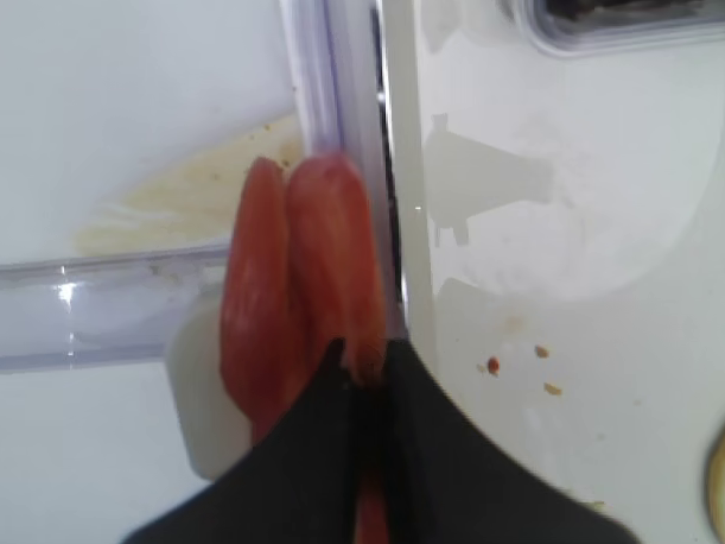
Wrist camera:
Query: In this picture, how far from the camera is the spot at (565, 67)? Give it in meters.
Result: 0.148
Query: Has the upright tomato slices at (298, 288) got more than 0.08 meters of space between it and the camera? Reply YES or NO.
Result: YES.
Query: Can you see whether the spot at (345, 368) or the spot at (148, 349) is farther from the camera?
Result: spot at (148, 349)
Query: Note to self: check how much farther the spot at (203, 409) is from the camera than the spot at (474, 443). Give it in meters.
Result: 0.047
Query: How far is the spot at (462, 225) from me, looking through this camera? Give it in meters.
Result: 0.165
